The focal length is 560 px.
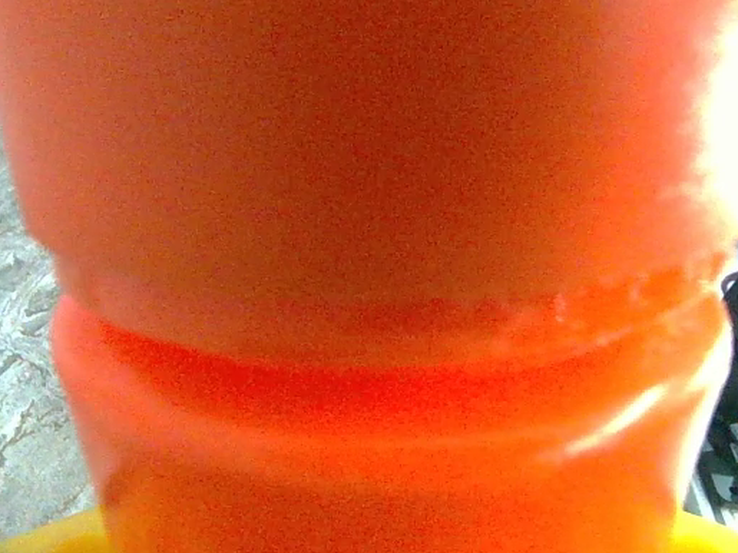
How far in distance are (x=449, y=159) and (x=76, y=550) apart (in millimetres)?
64

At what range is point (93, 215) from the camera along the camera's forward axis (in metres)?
0.05

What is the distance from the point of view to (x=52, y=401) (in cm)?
36.4

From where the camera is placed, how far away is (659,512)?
0.178ft

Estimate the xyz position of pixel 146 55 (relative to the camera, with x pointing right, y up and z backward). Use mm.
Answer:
(-16, 15, -40)

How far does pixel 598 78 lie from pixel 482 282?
1.7 cm

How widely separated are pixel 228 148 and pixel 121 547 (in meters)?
0.04

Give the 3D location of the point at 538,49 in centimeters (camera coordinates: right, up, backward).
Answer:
(1.2, 1.6, -3.9)

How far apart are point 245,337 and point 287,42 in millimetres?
23

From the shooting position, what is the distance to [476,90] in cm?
4.0

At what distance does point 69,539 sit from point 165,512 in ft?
0.09

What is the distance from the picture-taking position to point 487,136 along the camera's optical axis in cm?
4.1

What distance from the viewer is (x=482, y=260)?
4.4 cm

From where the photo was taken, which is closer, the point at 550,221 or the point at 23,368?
the point at 550,221

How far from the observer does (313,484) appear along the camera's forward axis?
0.04 metres

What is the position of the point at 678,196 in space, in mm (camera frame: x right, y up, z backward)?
(26, 7, -47)

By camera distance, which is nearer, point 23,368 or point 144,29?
point 144,29

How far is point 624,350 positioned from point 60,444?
0.38 m

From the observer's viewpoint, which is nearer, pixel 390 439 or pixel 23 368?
pixel 390 439

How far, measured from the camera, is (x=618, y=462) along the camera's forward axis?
0.157 feet

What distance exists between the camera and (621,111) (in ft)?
0.14
